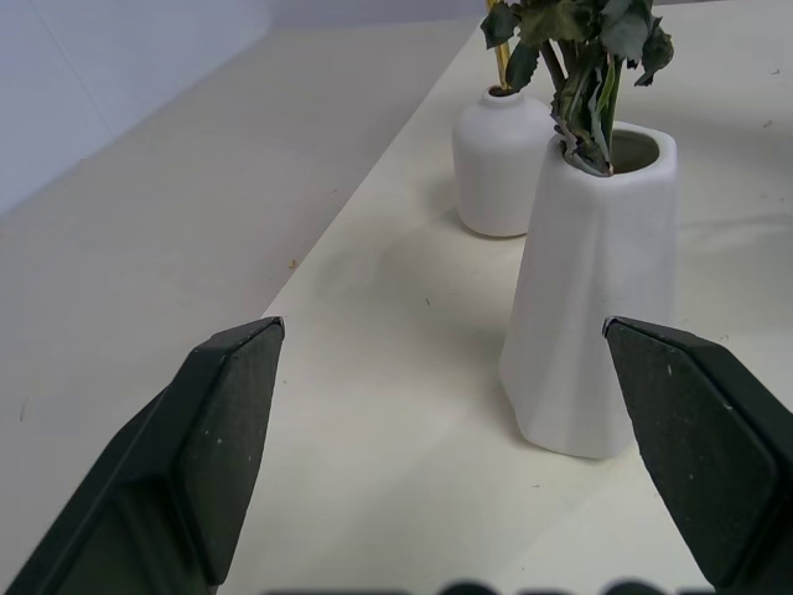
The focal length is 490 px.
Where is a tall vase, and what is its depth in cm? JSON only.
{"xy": [601, 241], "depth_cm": 15.4}
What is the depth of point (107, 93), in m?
0.61
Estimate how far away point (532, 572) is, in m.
0.20
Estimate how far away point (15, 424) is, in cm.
29.9
